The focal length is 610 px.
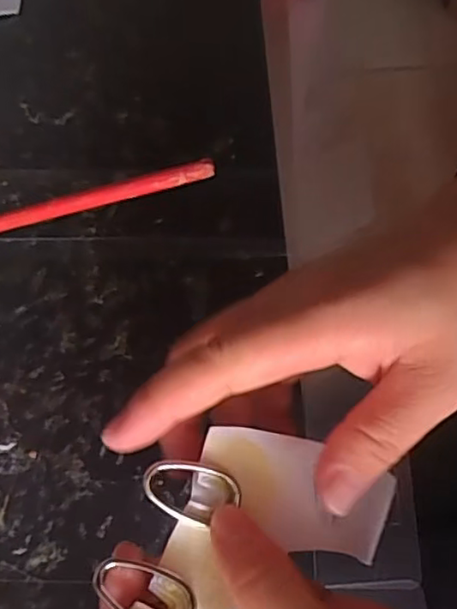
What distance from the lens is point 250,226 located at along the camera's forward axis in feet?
1.105

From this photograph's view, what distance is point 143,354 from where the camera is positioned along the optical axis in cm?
29.8

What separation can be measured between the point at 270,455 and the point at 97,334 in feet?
0.430

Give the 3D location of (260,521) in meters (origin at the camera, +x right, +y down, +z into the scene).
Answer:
(0.011, 0.072, 0.198)

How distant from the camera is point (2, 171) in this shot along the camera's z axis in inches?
13.73

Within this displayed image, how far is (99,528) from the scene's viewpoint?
0.259 meters

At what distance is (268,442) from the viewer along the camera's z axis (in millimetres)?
207

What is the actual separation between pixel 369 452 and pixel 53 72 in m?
0.314

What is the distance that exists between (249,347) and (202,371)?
1.5 cm

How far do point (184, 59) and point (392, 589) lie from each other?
0.315 m

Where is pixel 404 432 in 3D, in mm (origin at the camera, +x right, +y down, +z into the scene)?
(53, 39, 187)

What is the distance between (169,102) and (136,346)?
0.156 meters

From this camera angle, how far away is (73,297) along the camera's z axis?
312 mm

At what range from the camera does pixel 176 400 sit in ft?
0.591

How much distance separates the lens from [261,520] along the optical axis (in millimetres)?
198

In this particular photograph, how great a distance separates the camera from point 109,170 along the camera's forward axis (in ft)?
1.153

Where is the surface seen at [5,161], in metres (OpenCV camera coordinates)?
(-0.127, -0.080, 0.354)

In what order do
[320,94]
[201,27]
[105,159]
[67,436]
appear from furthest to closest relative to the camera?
[320,94] → [201,27] → [105,159] → [67,436]

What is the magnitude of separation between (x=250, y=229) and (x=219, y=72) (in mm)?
113

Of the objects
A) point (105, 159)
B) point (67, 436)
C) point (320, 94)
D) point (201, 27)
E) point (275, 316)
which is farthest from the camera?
point (320, 94)

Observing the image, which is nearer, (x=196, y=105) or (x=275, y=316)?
(x=275, y=316)

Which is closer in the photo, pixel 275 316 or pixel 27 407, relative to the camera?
pixel 275 316

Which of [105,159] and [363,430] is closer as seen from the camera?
[363,430]
